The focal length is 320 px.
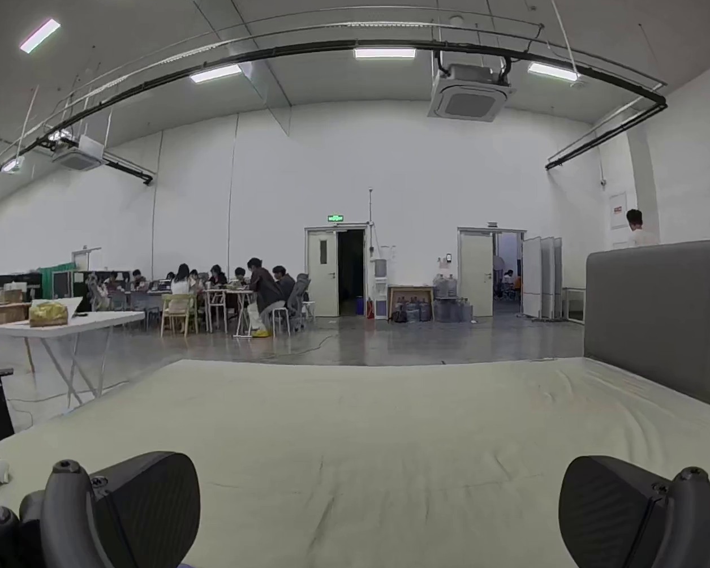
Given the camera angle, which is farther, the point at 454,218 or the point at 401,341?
the point at 454,218

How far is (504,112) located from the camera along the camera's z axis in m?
7.094

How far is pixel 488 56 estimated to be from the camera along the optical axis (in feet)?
16.015

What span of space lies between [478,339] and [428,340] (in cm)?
80.2

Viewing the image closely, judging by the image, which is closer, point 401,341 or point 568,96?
point 401,341

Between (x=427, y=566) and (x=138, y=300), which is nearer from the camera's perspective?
(x=427, y=566)

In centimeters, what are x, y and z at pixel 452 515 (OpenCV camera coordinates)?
(14.6, 36.3, 40.1)

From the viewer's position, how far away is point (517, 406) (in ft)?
2.637

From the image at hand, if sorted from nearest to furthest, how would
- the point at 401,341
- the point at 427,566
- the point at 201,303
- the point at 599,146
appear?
1. the point at 427,566
2. the point at 401,341
3. the point at 201,303
4. the point at 599,146

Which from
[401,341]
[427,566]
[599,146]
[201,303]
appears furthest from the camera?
[599,146]

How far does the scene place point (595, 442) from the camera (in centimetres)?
52.8

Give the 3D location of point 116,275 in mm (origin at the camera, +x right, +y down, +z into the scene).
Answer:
(-6238, -304, 6988)

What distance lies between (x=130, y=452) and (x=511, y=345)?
462.2 cm

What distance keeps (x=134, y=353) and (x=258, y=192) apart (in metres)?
5.041

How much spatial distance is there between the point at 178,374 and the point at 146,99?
26.485 ft

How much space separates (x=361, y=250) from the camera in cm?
760.9

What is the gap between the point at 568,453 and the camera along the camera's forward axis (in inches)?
20.11

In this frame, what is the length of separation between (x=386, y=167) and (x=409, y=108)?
1.739 m

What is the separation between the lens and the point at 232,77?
592.6 centimetres

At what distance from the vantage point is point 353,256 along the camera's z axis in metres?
7.756

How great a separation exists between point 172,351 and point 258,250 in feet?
13.281

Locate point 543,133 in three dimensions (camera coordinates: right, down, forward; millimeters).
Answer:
(4942, -4139, 7040)

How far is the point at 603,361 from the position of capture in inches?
43.87
